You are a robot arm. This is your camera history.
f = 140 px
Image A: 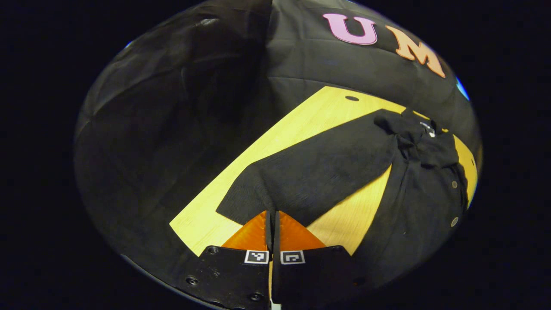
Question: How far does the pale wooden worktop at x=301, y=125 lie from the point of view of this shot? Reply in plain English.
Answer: 28cm.

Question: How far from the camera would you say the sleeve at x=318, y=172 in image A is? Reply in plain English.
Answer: Somewhere near 18cm.

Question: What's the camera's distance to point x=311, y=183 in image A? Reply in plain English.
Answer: 17cm.

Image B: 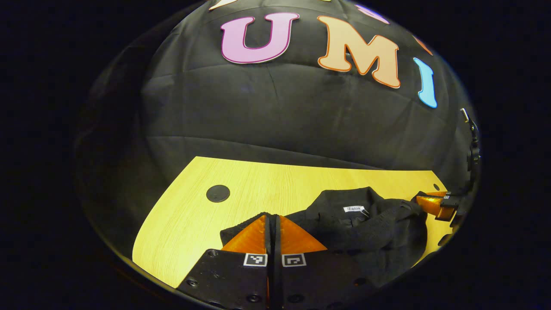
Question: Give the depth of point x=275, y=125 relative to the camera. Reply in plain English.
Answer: It's roughly 45cm from the lens.

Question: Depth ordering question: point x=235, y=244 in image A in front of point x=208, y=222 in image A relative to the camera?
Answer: Yes

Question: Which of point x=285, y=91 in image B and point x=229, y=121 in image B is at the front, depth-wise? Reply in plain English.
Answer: Point x=285, y=91 in image B sits closer.

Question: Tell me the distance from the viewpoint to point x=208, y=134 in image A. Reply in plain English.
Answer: I'd estimate 45cm.

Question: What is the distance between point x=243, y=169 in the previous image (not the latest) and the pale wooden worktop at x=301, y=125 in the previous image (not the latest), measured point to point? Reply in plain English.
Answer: Looks like 16cm.

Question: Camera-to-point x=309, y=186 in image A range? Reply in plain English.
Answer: It's about 17cm away.

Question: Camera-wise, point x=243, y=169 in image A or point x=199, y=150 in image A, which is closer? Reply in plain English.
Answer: Going with point x=243, y=169 in image A.

